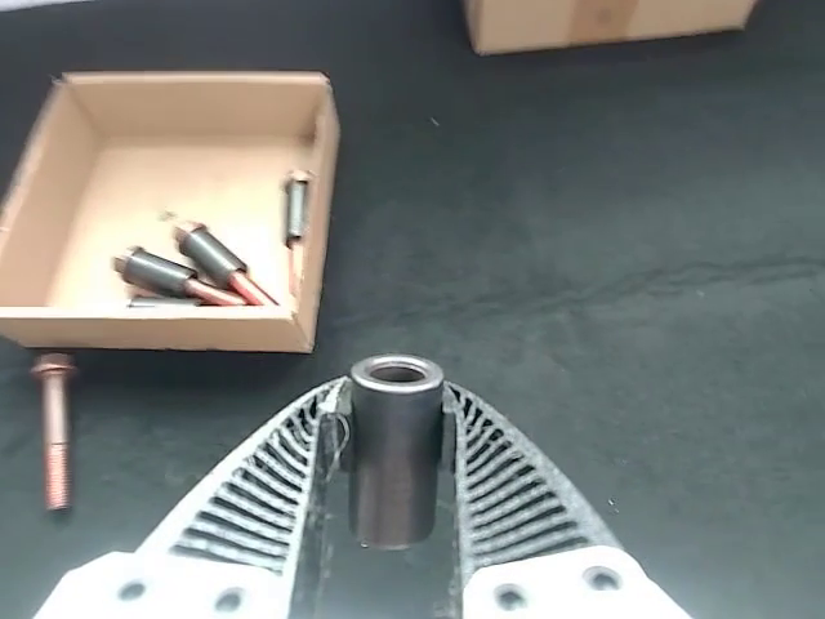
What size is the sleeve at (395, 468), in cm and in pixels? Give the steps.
Real size ≈ 4.2 cm
Endpoints: (394, 548), (397, 355)
Apparent size = √((397 - 394)² + (548 - 355)²) = 193 px
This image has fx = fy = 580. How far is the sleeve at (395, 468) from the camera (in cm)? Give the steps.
Depth = focal length · real size / apparent size = 580 · 4.2 / 193 = 12.6 cm
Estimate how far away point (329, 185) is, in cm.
34.4
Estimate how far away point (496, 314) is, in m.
0.309
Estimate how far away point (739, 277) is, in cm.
30.7
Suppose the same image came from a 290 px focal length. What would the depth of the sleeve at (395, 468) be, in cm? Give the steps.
Depth = focal length · real size / apparent size = 290 · 4.2 / 193 = 6.3 cm
